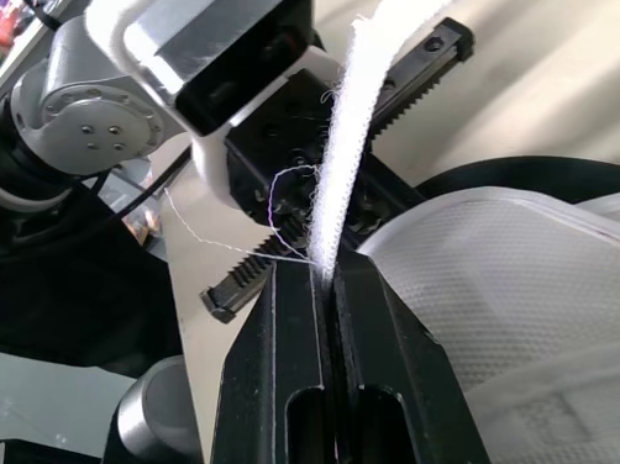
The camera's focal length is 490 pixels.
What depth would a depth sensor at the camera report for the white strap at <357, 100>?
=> 8.7 cm
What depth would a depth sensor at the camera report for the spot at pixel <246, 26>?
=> 9.9 cm
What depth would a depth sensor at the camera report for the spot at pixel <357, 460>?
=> 6.3 cm
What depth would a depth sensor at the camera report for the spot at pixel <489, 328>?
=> 10.3 cm
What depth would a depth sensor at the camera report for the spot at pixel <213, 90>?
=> 11.2 cm
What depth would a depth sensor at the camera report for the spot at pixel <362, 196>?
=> 15.4 cm
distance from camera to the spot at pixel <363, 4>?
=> 28.0 cm
